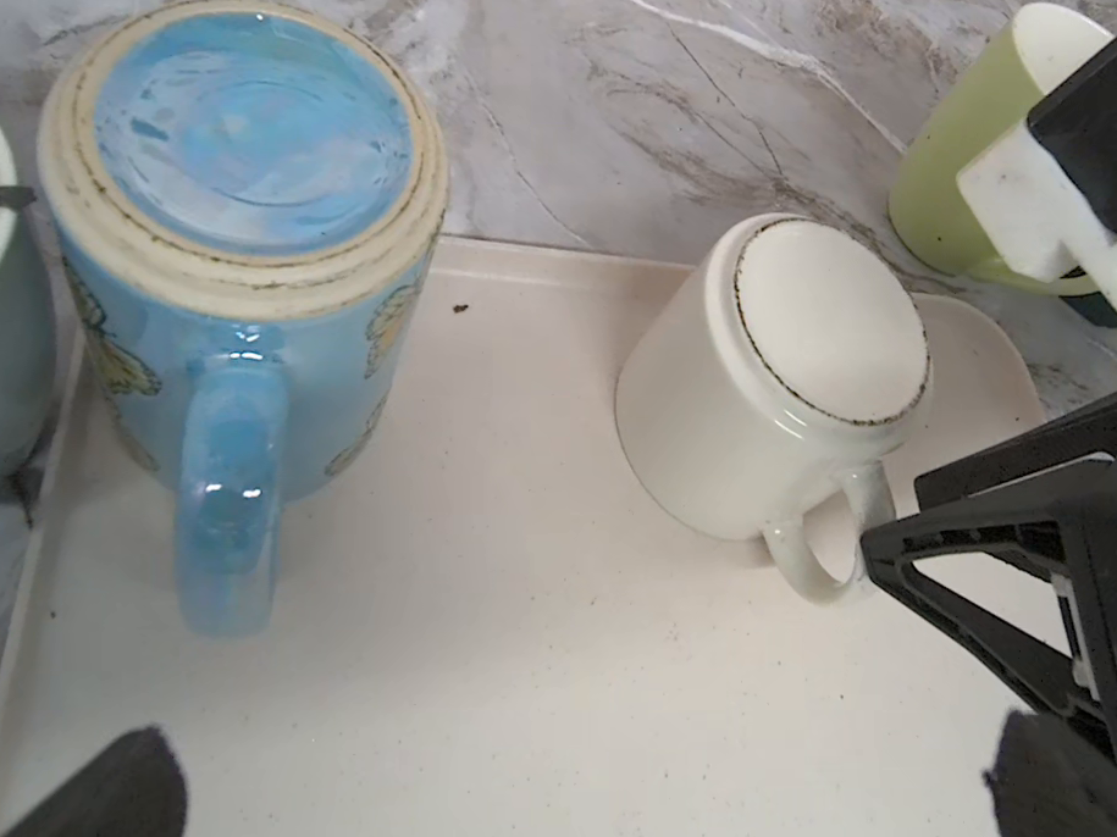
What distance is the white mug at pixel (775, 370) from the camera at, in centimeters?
Close to 23.6 cm.
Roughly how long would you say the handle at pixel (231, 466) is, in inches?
Somewhere around 2.4 in.
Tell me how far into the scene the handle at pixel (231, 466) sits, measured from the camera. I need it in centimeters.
About 16.2 cm.
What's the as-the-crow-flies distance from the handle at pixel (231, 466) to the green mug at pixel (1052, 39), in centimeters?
Somewhere around 37.0 cm.
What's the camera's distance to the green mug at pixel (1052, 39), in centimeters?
Roughly 36.6 cm.
